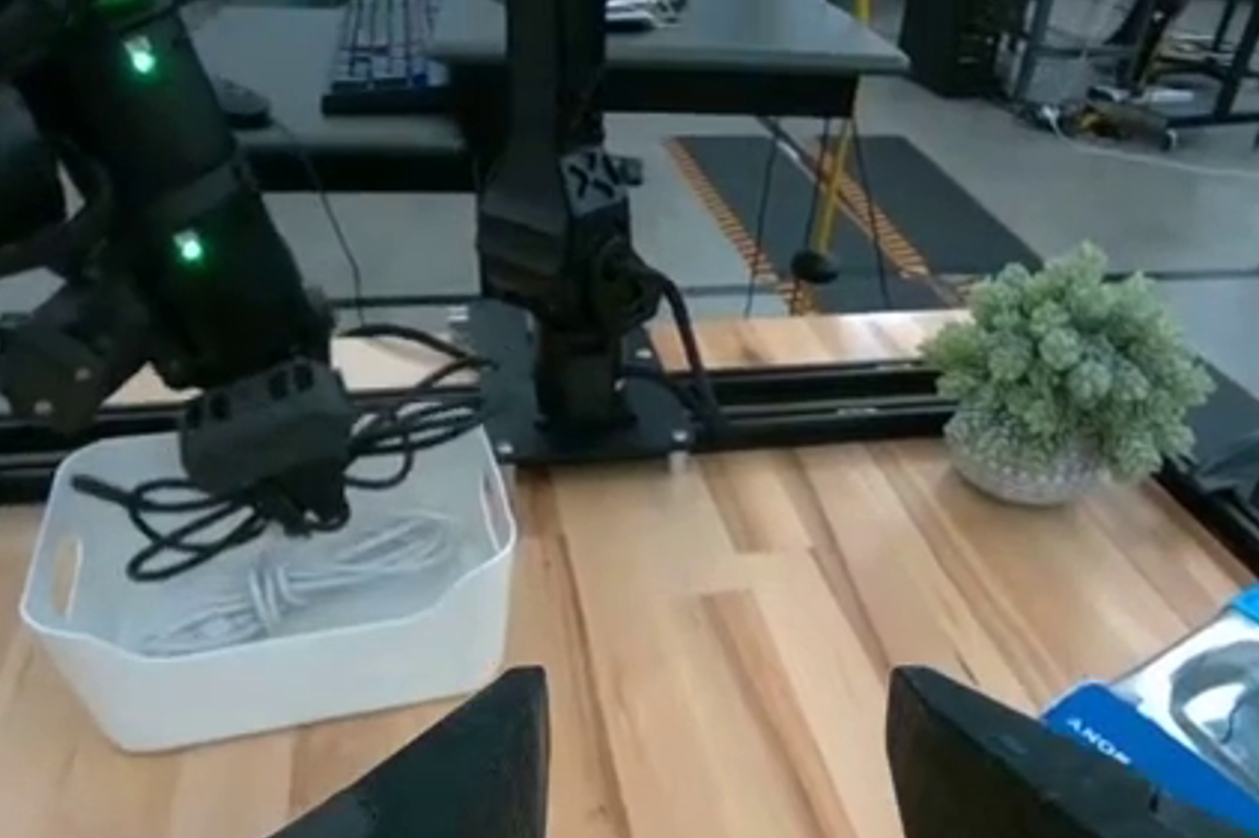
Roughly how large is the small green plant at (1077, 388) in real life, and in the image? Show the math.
Actual size ≈ 14.1 cm
Edges: (1005, 271), (1134, 479)
Size in the image = sqrt((1134 - 1005)^2 + (479 - 271)^2) = 245 px
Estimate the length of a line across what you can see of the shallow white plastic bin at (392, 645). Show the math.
Actual size ≈ 19.6 cm
Edges: (25, 595), (508, 587)
Size in the image = sqrt((508 - 25)^2 + (595 - 587)^2) = 483 px
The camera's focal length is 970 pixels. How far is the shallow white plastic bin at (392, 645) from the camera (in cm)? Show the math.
Distance = focal length * actual size / size in the image = 970 * 19.6 / 483 = 39.4 cm
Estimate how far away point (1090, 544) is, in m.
0.569
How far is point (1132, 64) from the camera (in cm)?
432.2
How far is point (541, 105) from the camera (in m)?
0.481
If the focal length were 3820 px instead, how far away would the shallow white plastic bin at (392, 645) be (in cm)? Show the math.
Distance = focal length * actual size / size in the image = 3820 * 19.6 / 483 = 155.0 cm
